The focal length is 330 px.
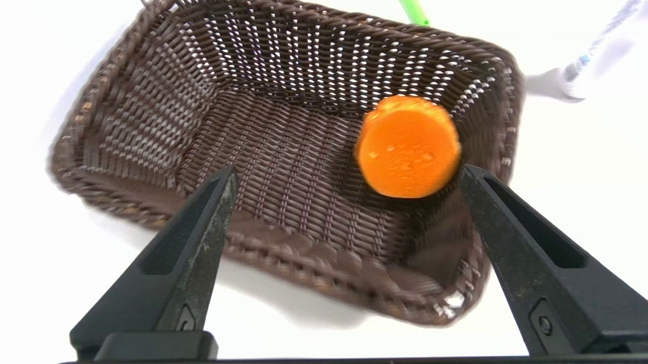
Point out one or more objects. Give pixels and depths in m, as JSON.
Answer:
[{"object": "basket", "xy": [284, 76], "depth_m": 0.317}, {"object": "bun", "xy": [407, 146], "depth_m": 0.247}]

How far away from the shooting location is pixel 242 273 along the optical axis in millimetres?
293

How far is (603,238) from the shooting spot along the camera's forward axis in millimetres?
293

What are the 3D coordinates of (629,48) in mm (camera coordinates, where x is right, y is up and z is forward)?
(258, 110, 272)

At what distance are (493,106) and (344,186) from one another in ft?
0.452

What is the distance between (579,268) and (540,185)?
28.2 cm

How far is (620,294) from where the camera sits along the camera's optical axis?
0.068 metres

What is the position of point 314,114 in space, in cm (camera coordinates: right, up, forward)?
(-0.6, 6.7, 33.3)

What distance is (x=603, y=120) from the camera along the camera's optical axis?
336 millimetres

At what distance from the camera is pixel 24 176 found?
342mm

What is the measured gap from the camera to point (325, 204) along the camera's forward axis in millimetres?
298

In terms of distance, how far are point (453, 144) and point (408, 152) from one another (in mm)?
33

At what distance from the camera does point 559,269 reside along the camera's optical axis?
7.4 cm

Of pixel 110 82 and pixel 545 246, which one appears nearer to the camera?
pixel 545 246

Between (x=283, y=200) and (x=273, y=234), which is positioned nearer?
(x=273, y=234)

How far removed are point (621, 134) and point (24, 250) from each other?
23.72 inches

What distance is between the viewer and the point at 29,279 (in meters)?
0.309

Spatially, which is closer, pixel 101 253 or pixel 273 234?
pixel 273 234
